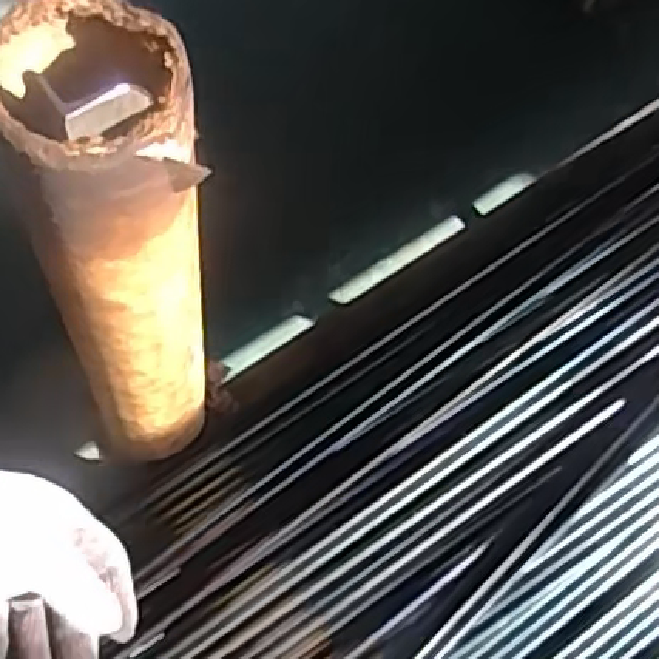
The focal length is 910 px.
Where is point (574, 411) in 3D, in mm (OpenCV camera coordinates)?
(218, 73, 827)

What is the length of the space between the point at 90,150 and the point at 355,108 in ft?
5.729

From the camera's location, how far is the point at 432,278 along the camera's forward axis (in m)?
0.854

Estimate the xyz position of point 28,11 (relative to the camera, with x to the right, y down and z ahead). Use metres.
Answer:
(-0.123, -0.130, 0.368)

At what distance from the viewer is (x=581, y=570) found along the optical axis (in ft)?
2.557

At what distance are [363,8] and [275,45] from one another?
20.6cm

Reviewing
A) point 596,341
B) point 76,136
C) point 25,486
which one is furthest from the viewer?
point 596,341

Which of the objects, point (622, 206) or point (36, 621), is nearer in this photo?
point (36, 621)

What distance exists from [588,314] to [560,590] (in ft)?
0.821

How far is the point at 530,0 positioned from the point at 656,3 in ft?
0.792

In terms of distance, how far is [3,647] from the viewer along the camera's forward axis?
1.749ft

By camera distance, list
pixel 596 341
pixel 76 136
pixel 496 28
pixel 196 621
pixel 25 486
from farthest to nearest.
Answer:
pixel 496 28
pixel 596 341
pixel 196 621
pixel 25 486
pixel 76 136

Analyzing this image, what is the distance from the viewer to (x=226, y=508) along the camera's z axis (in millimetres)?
750

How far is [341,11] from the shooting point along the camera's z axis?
183.9cm

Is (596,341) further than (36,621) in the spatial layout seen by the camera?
Yes

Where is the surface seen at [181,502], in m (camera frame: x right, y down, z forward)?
(-0.123, 0.144, 0.755)

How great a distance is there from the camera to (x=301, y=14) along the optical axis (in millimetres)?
1854

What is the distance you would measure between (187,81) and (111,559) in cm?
29.2

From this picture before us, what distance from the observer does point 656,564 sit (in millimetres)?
783

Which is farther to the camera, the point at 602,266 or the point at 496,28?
the point at 496,28

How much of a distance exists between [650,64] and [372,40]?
56.8 centimetres

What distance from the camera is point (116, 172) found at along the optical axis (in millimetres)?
354

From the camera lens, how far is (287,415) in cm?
78.8
